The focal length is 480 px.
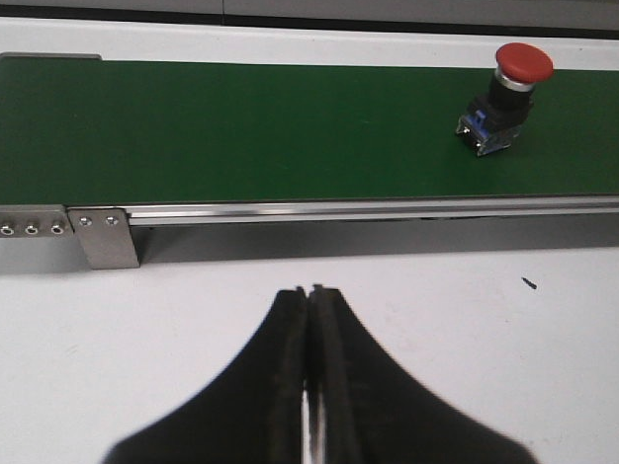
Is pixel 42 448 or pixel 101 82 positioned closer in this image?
pixel 42 448

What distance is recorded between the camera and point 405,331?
35.5 centimetres

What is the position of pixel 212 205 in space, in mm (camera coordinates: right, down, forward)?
(-63, -17, 315)

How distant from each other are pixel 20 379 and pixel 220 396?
29.4 centimetres

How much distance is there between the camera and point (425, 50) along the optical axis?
1.858ft

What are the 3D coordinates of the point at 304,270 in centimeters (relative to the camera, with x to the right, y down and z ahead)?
(-0.4, 2.9, 37.5)

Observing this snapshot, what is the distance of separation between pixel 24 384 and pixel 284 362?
11.33 inches

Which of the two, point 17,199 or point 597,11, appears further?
point 597,11

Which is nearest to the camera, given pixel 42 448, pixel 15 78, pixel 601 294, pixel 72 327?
pixel 42 448

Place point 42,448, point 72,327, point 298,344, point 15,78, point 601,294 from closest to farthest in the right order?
point 298,344, point 42,448, point 72,327, point 15,78, point 601,294

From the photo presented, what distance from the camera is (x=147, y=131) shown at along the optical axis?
345mm

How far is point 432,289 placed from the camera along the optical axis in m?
0.378

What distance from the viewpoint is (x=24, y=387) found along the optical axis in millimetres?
303

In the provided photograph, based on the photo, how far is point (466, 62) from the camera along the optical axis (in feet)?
1.837

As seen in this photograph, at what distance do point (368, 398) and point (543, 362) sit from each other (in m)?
0.329

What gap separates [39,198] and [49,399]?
0.122 meters

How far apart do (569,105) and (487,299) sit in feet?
0.611

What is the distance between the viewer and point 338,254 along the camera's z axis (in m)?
0.387

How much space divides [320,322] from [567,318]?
34.1cm

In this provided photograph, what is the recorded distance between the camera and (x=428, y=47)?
571mm

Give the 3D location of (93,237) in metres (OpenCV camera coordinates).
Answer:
(-0.142, 0.003, 0.321)

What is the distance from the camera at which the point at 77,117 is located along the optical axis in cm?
34.6

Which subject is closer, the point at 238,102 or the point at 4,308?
the point at 4,308
